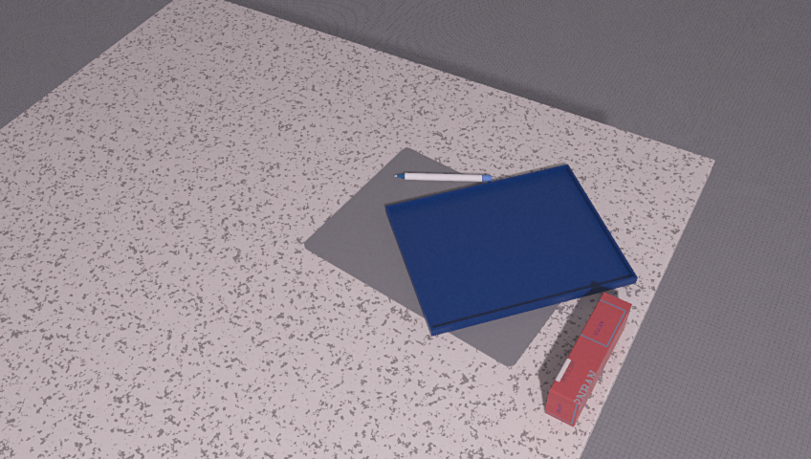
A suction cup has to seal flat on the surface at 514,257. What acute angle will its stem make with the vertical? around 0°
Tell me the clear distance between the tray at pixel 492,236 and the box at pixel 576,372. around 27 mm
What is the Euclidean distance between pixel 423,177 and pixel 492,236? around 123 mm
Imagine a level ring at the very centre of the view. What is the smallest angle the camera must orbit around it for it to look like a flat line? around 49°
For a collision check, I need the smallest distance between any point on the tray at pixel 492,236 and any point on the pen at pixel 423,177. around 7 mm
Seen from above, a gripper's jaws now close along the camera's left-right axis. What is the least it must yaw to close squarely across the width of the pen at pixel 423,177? around 84°
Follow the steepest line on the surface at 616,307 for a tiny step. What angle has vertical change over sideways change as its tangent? around 0°
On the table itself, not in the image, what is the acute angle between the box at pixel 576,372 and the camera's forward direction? around 34°
